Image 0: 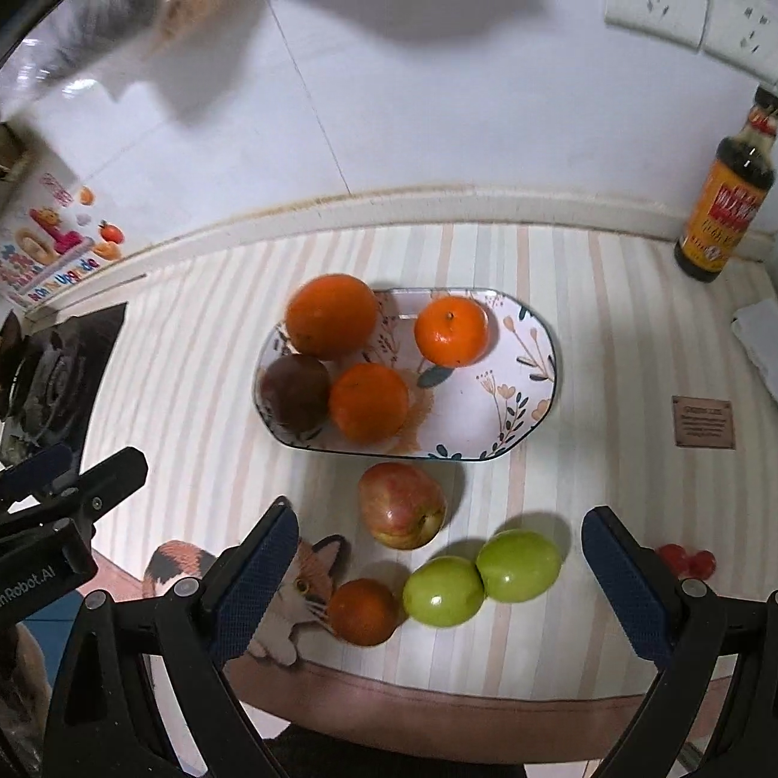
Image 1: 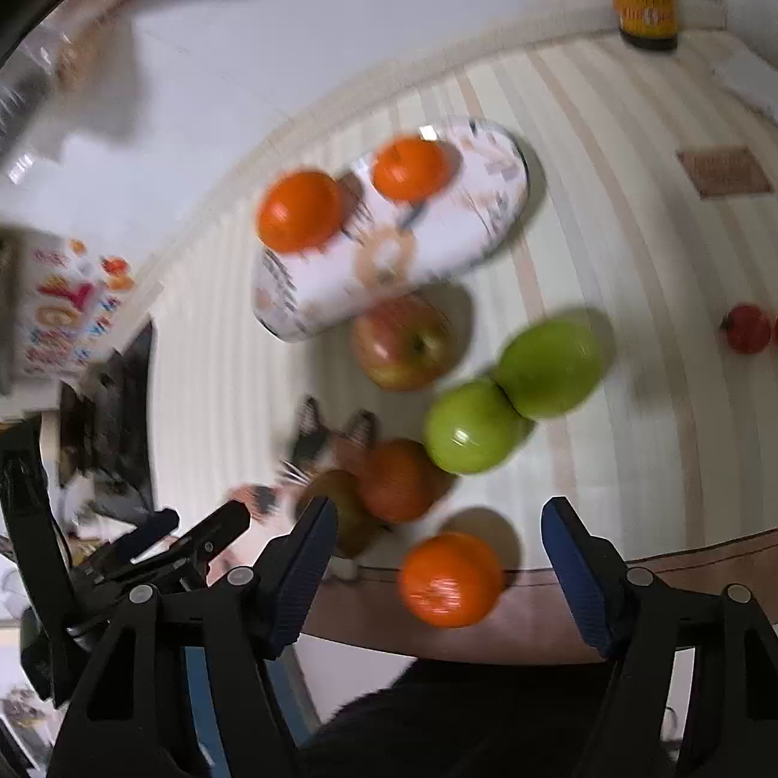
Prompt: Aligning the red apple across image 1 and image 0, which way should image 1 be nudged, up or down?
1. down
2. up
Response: 1

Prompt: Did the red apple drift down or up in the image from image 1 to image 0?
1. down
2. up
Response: 1

